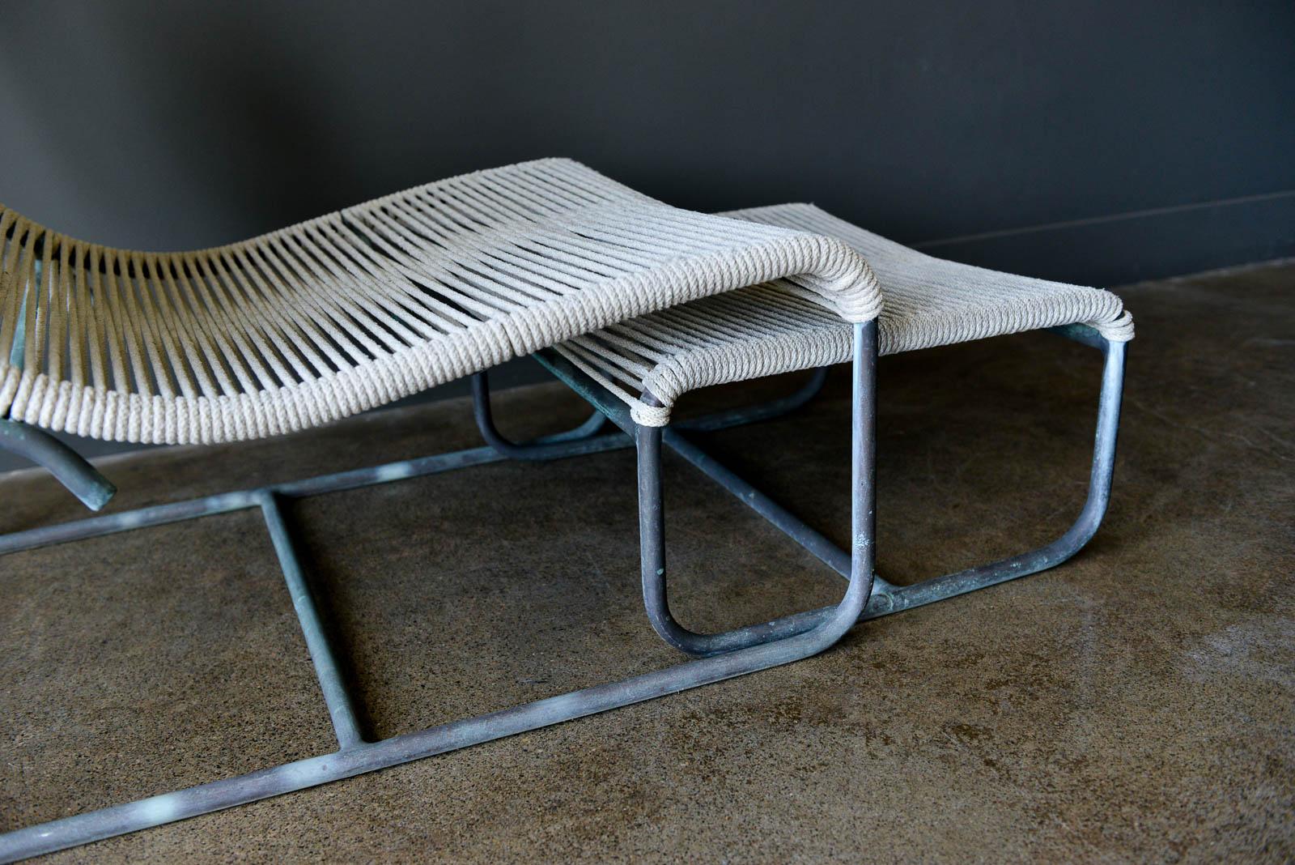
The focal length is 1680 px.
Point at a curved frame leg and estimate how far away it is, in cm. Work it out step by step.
Location: (885, 590)
Endpoints: (644, 605), (1114, 465)
Size in pixels = √((1114 − 644)² + (605 − 465)²) = 490 px
Actual size ≈ 45.0 cm
Depth = focal length × actual size ÷ size in pixels = 1680 × 45.0 ÷ 490 = 154.3 cm
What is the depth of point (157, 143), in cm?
192.1
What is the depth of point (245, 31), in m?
1.92
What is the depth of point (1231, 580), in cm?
156.4
